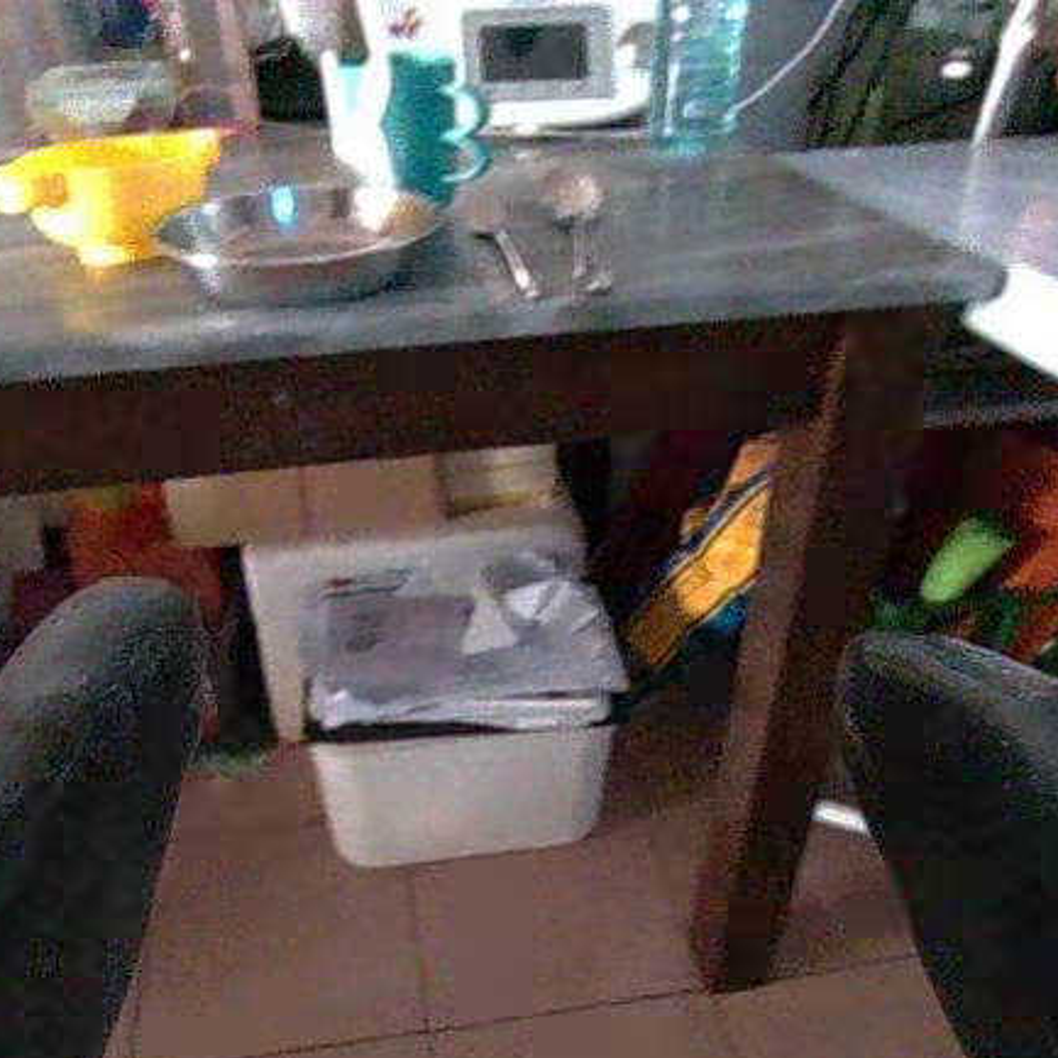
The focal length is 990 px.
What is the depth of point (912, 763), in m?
0.09
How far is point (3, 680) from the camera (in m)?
0.08
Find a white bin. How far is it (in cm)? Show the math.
Location: (419, 800)
Endpoints: (326, 805), (602, 789)
Size in pixels = √((602 - 326)² + (805 - 789)²) = 276 px
Physical size ≈ 29.1 cm
Depth = focal length × physical size / size in pixels = 990 × 29.1 / 276 = 104.4 cm
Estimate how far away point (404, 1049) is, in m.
0.92
